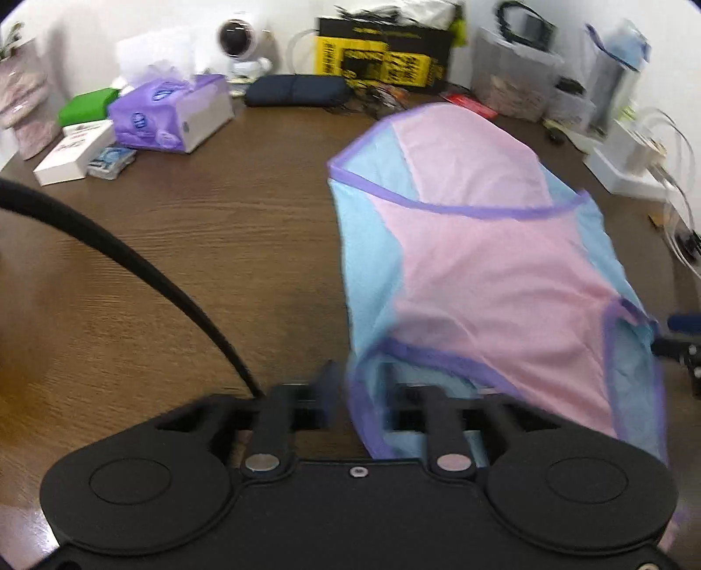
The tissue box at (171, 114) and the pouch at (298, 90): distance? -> The distance from the tissue box at (171, 114) to the pouch at (298, 90) is 16.8 centimeters.
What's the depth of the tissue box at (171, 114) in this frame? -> Seen from the camera, the tissue box at (171, 114) lies at a depth of 28.0 centimeters.
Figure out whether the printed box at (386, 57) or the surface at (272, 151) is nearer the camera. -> The nearer to the camera, of the surface at (272, 151) and the printed box at (386, 57), is the surface at (272, 151).
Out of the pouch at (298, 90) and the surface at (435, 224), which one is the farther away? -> Comparing how far the pouch at (298, 90) and the surface at (435, 224) are from the camera, the farther is the pouch at (298, 90).
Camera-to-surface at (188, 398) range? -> The surface at (188, 398) is at a depth of 18.1 centimeters.
